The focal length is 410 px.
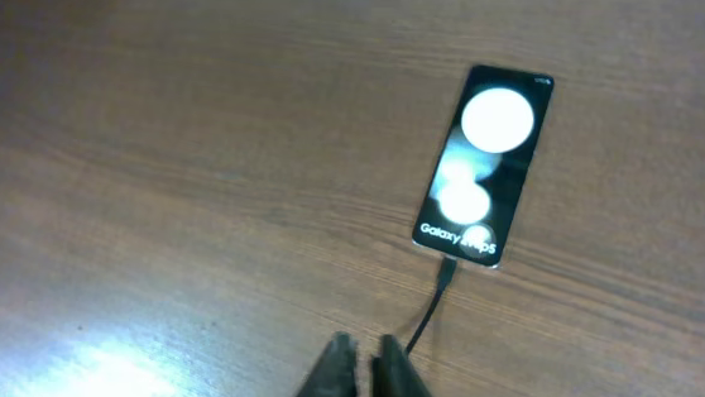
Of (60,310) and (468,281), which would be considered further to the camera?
(60,310)

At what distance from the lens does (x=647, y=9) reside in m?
0.327

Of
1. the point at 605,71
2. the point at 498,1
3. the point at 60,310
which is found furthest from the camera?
the point at 60,310

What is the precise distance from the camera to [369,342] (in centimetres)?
31.9

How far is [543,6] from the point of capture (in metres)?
0.356

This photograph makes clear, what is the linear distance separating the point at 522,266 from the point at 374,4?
0.958ft

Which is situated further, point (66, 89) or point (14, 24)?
point (14, 24)

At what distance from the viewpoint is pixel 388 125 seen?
370 millimetres

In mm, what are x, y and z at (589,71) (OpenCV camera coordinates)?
(194, -104, 327)

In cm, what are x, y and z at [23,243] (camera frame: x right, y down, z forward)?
(-37.0, 5.1, 47.1)

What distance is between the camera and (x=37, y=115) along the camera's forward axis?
0.531m

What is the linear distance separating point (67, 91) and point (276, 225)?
362 millimetres

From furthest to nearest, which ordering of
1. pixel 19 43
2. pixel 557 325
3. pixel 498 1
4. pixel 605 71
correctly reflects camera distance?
pixel 19 43 > pixel 498 1 > pixel 605 71 > pixel 557 325

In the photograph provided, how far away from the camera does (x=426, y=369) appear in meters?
0.301

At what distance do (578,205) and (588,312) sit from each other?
78 millimetres

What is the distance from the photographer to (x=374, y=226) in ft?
1.134

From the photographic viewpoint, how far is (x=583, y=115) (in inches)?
12.53

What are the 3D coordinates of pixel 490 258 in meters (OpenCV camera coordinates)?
(0.105, 0.046, 0.306)

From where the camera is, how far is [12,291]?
0.455m

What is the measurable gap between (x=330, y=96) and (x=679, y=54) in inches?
11.44

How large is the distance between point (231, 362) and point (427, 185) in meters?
0.224

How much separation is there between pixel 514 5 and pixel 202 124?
1.076 ft
